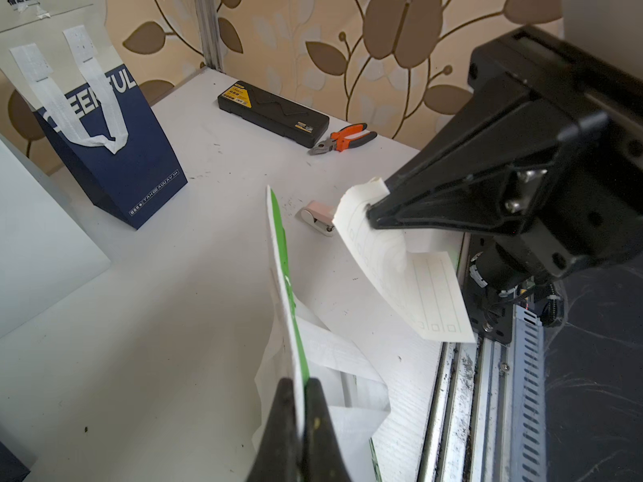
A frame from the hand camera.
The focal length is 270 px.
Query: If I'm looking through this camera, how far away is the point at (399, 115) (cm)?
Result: About 65.7 centimeters
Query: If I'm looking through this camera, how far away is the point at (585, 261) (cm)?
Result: About 12.8 centimeters
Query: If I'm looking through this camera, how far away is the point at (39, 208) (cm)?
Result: About 28.6 centimeters
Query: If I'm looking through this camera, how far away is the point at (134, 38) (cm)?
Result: About 52.0 centimeters
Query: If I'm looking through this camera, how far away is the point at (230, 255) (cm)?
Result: About 40.9 centimeters
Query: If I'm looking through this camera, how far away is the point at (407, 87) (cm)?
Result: About 60.8 centimeters
